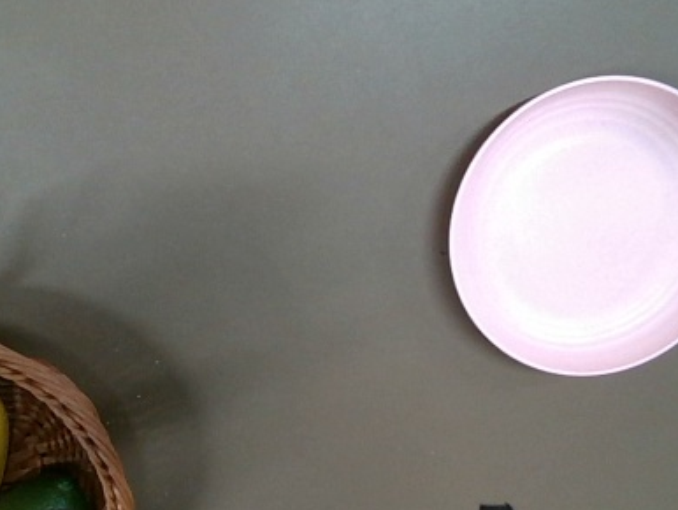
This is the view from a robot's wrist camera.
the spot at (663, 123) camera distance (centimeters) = 43.8
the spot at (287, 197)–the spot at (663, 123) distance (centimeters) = 24.5
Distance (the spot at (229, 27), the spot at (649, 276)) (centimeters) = 32.4
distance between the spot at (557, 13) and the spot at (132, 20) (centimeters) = 26.2
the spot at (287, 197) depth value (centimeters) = 44.4
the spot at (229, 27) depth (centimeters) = 41.6
